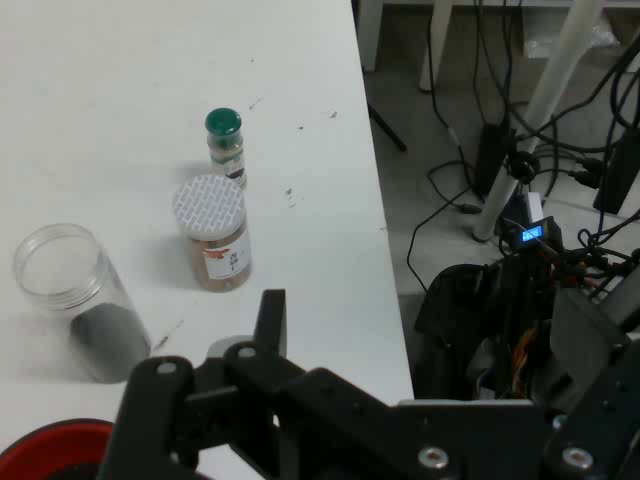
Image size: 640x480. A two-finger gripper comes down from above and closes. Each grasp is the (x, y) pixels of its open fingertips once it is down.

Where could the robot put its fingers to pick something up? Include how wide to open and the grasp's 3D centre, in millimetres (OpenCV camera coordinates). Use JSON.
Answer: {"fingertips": [[166, 230], [257, 212]], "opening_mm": 85, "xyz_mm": [-101, -17, 562]}

